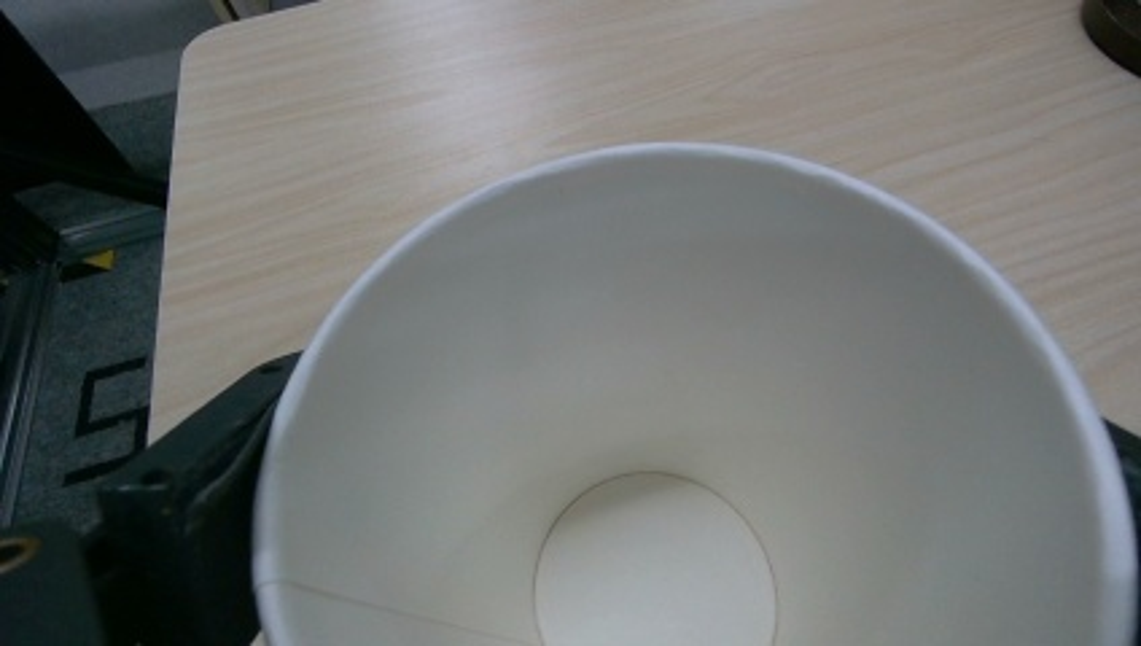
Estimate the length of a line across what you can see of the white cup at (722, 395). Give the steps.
Real size ≈ 8.6 cm
Edges: (286, 395), (1083, 395)
Size in the image = 1083 − 286 = 797 px
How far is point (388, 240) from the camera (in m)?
0.223
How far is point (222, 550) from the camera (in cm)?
6.1
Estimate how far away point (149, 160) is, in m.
1.144
